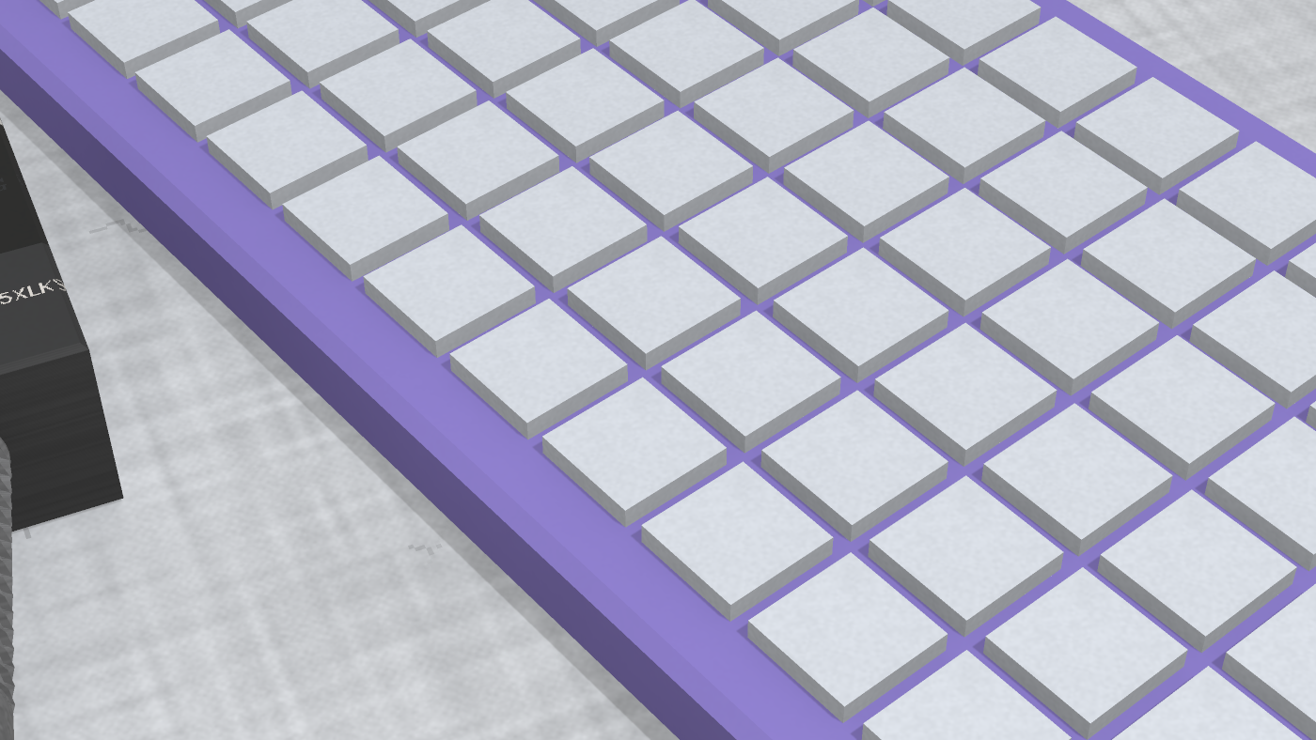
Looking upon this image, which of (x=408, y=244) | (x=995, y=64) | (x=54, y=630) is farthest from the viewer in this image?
(x=995, y=64)

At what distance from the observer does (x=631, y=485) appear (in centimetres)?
29.0

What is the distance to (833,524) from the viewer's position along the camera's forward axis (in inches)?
11.38

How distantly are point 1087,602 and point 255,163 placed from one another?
131mm

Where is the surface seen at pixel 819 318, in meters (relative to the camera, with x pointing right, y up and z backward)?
(0.021, 0.007, -0.311)

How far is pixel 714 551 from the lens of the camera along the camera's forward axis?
0.28 meters

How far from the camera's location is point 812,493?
0.29m

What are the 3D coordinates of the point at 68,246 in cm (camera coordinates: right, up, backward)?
(-8.4, 1.8, -34.7)

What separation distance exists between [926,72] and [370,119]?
8.0 centimetres

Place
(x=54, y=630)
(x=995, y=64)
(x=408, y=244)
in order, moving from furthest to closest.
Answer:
(x=995, y=64) → (x=408, y=244) → (x=54, y=630)

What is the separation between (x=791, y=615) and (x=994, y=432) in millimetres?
39

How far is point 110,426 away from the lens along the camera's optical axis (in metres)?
0.32

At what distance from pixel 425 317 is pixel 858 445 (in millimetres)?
59

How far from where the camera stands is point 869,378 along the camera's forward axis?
1.008 feet

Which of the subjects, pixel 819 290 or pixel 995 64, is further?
pixel 995 64

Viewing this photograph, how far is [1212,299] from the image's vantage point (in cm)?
31.7

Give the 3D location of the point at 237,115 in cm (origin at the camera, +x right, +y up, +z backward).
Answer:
(-6.0, 3.6, -34.3)

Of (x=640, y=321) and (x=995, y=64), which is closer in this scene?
(x=640, y=321)

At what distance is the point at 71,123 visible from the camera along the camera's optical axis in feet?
1.15

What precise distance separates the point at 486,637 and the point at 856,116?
0.10 metres

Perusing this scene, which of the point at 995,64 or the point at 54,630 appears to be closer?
the point at 54,630

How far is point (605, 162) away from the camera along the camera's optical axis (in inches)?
13.12

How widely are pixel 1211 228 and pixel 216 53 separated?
5.65 inches
